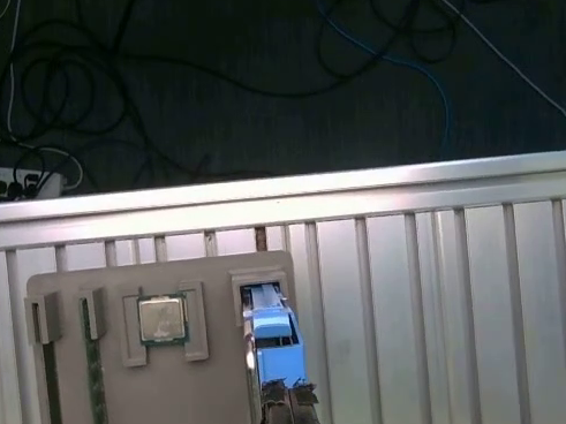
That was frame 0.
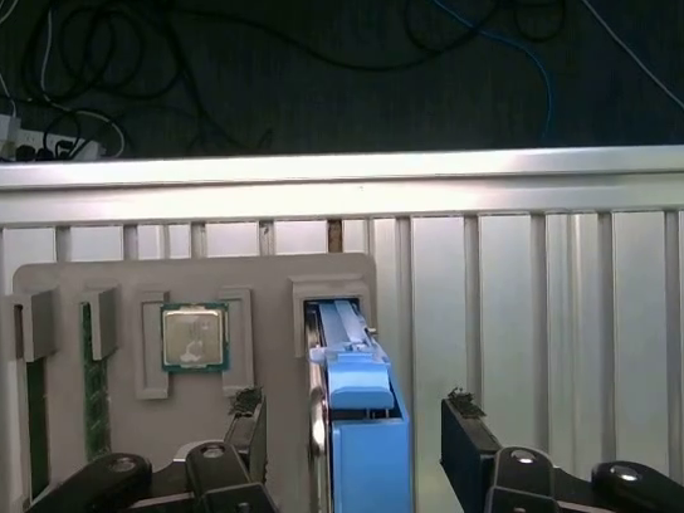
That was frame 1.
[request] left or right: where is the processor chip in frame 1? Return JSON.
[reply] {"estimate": "left"}
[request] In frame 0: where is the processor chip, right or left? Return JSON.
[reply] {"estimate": "left"}
